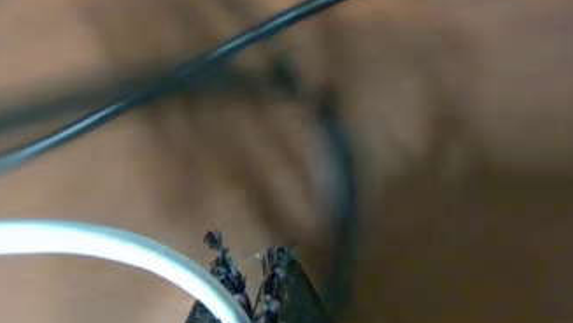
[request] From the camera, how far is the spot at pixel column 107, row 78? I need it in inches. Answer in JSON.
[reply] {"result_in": 6.9}
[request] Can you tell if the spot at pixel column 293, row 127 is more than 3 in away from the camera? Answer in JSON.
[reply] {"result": true}
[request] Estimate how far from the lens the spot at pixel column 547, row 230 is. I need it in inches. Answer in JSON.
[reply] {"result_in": 5.0}
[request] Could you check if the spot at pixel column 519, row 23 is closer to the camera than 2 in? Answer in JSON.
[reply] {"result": false}
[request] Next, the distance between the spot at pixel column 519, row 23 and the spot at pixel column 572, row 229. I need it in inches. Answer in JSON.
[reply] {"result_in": 1.9}
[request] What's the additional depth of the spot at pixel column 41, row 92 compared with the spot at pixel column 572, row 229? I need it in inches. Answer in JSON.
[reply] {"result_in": 2.3}
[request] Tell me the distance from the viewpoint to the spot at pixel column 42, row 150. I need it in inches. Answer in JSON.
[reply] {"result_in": 7.0}
